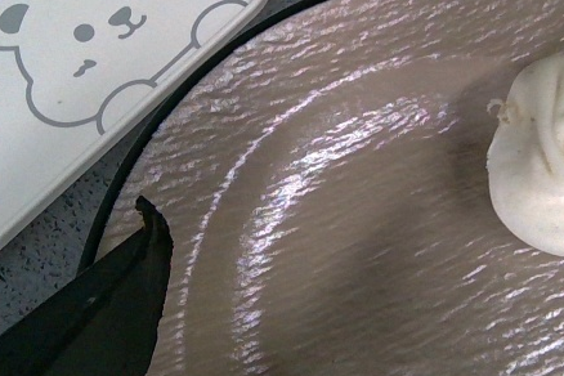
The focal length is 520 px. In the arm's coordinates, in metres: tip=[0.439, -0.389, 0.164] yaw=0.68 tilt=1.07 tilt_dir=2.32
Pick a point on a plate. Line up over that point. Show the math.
Plate: pixel (353, 290)
Spot straight below the gripper: (380, 308)
Error right in the image: about -0.008 m
Error up in the image: about 0.006 m
Image right, in the arm's axes = (cos(yaw), sin(yaw)) = (cos(0.68), sin(0.68)) = (0.778, 0.629)
Image up, in the arm's axes = (-sin(yaw), cos(yaw)) = (-0.629, 0.778)
Move = error right * image right + error up * image up = -0.008 * (0.778, 0.629) + 0.006 * (-0.629, 0.778) = (-0.010, 0.000) m
New position = tip + move = (0.439, -0.389) + (-0.010, 0.000) = (0.429, -0.389) m
Distance to move = sqrt((-0.010)^2 + 0.000^2) = 0.010 m
Lined up already (within 0.02 m)? 0.010 < 0.02, so yes
